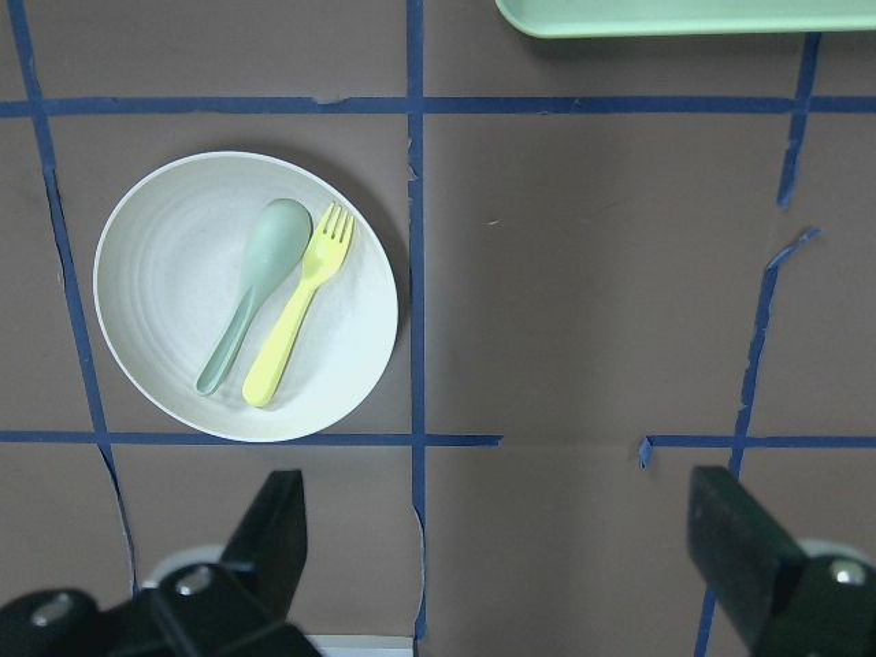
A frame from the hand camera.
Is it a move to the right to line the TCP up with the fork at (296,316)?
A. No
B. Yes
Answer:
A
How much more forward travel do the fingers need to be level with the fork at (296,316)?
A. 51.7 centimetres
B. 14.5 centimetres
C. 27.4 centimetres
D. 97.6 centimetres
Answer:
C
